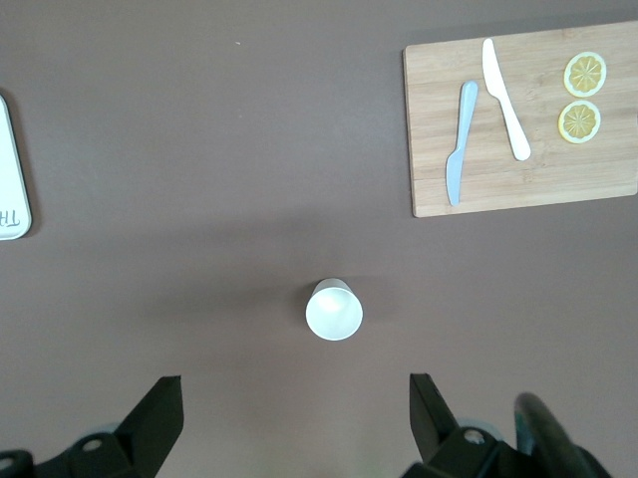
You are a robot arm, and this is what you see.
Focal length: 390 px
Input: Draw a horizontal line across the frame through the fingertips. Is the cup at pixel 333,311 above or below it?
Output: above
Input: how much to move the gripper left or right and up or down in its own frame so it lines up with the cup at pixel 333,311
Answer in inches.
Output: right: 1.2 in and down: 3.2 in
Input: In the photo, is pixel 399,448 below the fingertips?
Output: yes
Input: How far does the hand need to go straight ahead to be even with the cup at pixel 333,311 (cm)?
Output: 36.8 cm
